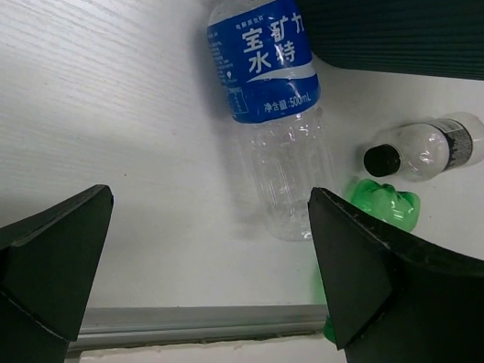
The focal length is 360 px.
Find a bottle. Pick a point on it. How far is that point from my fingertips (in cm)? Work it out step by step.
Where the fingertips would meet: pixel (208, 194), depth ≈ 14.9 cm
Bottle: pixel (418, 150), depth ≈ 34.3 cm
Ahead = object depth - fingertip depth = 34.3 - 14.9 = 19.4 cm
Right of the fingertips ≈ 19.4 cm
Down from the fingertips ≈ -2.0 cm
Total distance = √(ahead² + right² + down²) = √(19.4² + 19.4² + (-2.0)²) = 27.5 cm
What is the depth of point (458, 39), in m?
0.19
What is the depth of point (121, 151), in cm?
23.7
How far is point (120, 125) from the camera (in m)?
0.23
